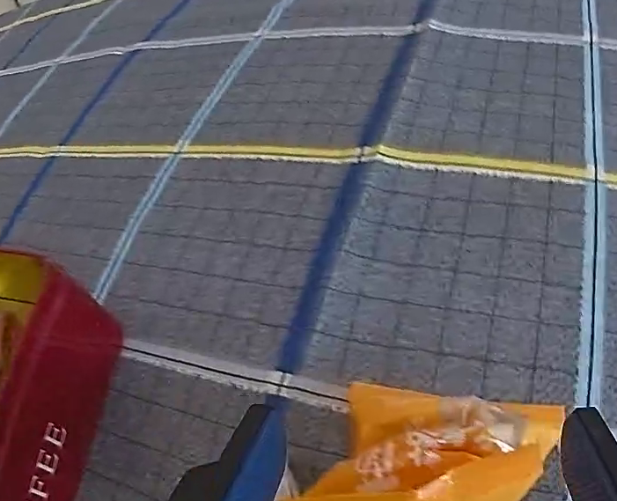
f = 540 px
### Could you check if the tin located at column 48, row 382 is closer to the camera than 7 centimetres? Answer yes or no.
No

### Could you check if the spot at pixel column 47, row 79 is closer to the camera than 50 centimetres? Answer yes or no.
Yes

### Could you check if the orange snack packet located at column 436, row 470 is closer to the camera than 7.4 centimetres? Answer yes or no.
No

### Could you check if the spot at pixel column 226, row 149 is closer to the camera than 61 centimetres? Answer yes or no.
Yes

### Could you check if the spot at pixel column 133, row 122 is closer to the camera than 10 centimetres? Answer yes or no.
No

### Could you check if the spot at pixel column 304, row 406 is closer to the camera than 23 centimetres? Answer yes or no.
Yes

